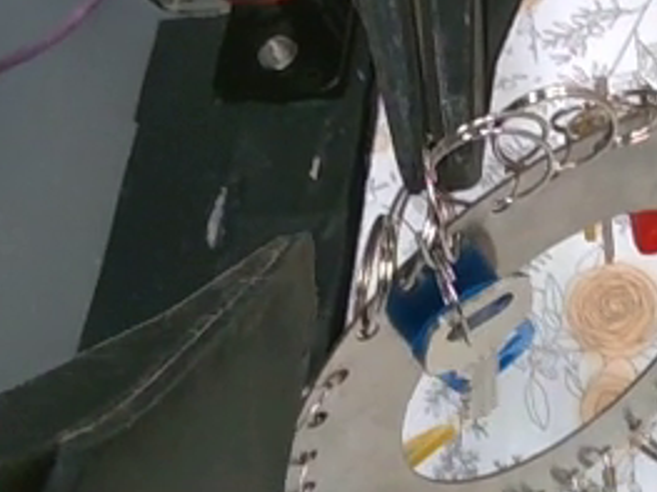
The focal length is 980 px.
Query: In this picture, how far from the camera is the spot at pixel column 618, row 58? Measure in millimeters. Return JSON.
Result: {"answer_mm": 435}
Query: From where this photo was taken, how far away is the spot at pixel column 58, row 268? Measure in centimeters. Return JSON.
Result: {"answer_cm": 49.9}
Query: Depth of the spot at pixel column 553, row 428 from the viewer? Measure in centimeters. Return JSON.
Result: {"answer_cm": 38.2}
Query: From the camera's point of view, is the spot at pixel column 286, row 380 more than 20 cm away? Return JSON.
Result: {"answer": false}
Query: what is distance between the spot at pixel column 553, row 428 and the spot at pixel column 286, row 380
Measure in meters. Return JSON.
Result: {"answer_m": 0.272}
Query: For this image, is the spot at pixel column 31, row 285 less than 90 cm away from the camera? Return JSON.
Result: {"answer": true}
